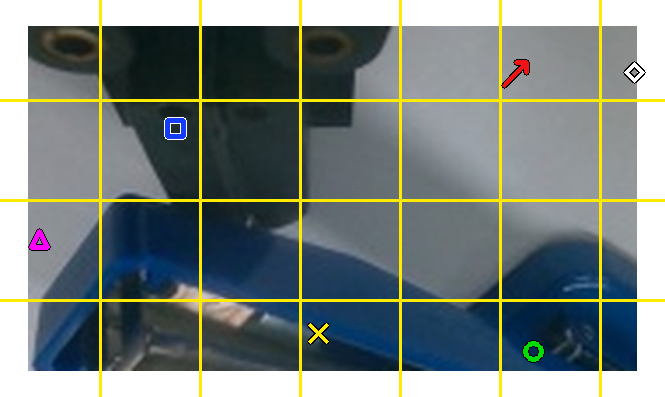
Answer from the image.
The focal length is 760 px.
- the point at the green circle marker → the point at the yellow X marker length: 2.5 inches
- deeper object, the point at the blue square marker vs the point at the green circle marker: The point at the green circle marker
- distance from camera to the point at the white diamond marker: 5.1 inches
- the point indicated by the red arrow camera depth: 5.0 inches
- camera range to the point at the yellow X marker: 3.5 inches
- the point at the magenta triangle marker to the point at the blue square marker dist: 3.1 inches
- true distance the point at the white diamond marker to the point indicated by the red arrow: 0.7 inches
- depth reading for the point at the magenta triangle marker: 5.7 inches
